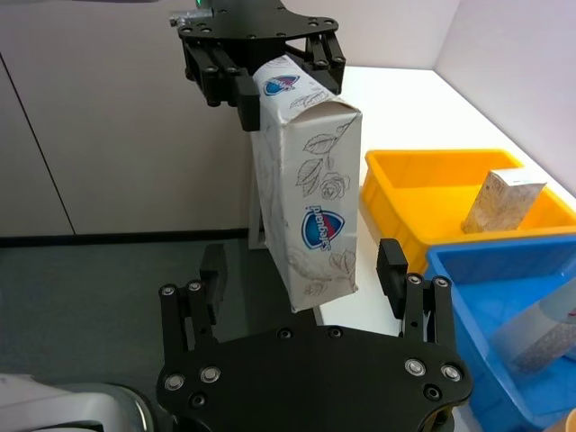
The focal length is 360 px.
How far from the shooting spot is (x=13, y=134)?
0.926 metres

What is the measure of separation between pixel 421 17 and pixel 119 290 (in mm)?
1167

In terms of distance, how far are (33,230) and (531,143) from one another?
1430mm

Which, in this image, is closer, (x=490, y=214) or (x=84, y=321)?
(x=490, y=214)

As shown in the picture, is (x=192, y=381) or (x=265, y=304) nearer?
(x=192, y=381)

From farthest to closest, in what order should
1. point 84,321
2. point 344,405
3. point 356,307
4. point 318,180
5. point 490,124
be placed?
point 84,321, point 490,124, point 356,307, point 318,180, point 344,405

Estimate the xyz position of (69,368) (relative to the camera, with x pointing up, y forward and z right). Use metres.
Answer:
(-0.413, 0.934, -0.588)

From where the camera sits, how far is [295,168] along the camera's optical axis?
154mm

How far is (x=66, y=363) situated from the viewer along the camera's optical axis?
3.097 ft

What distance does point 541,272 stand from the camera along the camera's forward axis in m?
0.454

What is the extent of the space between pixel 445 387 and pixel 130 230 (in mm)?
1269

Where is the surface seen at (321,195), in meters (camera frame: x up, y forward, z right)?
(0.008, 0.164, 0.015)

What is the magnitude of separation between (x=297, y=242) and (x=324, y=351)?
0.064 m

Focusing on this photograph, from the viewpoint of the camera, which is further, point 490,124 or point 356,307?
point 490,124

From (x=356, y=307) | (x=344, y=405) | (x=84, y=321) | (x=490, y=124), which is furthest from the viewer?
(x=84, y=321)

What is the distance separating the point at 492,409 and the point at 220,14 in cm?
38.9

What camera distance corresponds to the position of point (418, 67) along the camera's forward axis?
989 mm

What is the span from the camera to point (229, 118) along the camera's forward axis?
0.984 metres

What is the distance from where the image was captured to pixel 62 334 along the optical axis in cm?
100.3

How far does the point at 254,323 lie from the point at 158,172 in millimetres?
545

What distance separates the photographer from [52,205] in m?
1.103

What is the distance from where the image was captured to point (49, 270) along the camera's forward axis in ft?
3.815

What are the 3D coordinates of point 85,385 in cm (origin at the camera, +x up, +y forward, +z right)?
(-38.9, 79.3, -46.4)
